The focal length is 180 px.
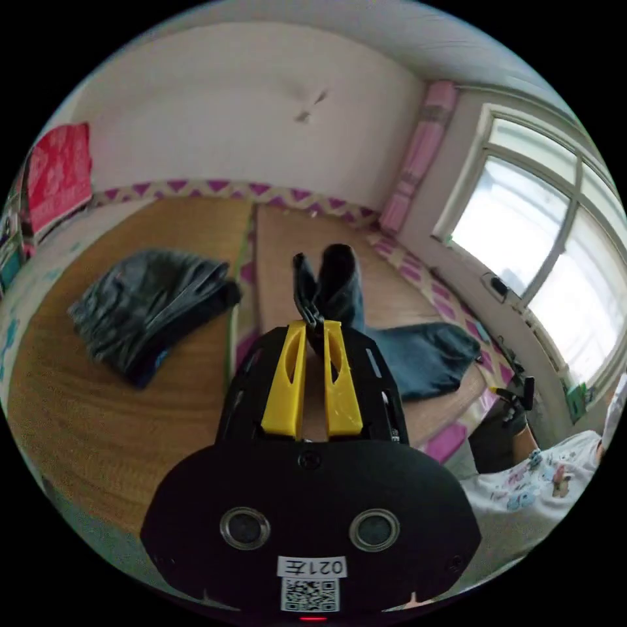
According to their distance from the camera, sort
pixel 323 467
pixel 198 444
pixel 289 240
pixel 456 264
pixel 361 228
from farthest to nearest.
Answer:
1. pixel 361 228
2. pixel 456 264
3. pixel 289 240
4. pixel 198 444
5. pixel 323 467

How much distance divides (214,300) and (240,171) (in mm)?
1627

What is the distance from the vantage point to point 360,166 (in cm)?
152.1

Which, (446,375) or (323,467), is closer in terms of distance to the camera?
(323,467)

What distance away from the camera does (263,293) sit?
60.1cm

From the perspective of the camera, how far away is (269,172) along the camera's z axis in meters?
1.385

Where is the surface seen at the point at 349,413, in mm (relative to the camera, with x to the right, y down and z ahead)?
(13, 37, 66)

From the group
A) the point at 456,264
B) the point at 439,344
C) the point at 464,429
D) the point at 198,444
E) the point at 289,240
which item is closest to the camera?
the point at 198,444

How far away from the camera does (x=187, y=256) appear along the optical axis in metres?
0.405

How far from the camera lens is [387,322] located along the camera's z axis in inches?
27.43

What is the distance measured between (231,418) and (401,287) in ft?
3.548

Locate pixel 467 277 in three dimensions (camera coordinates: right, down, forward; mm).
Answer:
(1269, -351, 1223)

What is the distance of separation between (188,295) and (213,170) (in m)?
1.679

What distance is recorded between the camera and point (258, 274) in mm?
671

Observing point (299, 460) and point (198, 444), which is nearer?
point (299, 460)

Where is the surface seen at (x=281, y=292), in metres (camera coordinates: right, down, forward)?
(-0.122, -0.091, 0.632)

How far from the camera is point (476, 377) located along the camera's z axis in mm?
623

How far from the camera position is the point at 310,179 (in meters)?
1.534

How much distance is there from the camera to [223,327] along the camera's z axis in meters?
0.443

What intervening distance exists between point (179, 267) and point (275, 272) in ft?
1.282

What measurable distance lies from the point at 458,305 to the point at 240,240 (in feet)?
5.000

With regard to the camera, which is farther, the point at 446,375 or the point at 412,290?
the point at 412,290

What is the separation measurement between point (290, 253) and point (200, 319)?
607 mm
